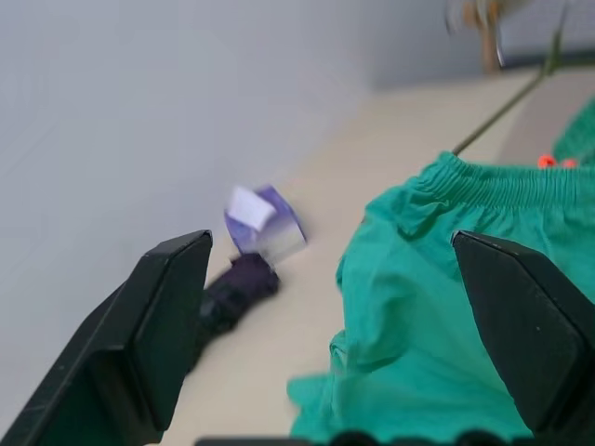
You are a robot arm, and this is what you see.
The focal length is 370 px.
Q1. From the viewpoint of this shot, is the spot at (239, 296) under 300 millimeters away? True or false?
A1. false

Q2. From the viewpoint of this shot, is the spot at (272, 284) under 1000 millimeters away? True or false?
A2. true

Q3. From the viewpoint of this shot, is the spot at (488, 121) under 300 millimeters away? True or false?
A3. false

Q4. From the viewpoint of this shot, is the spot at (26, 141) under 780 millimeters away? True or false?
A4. true

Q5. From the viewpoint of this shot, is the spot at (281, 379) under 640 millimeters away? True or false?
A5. true

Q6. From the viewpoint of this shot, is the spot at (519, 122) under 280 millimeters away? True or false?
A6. false

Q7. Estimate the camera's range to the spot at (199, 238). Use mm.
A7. Close to 94 millimeters.

